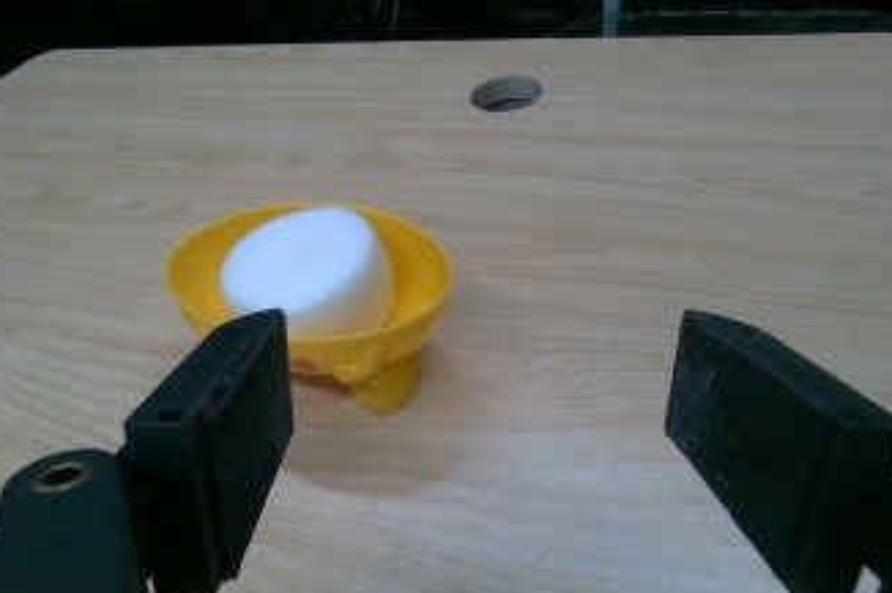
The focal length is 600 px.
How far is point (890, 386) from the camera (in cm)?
21.9
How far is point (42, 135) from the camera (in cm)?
50.0
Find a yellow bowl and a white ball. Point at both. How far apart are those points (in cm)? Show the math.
Yellow bowl: at (370, 359), depth ≈ 21.4 cm
White ball: at (310, 266), depth ≈ 22.3 cm
Difference across the image ≈ 4.2 cm
Depth difference = 22.3 - 21.4 = 0.9 cm
Total distance = √(difference across the image² + depth difference²) = √(4.2² + 0.9²) = 4.3 cm
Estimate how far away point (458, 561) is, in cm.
20.3
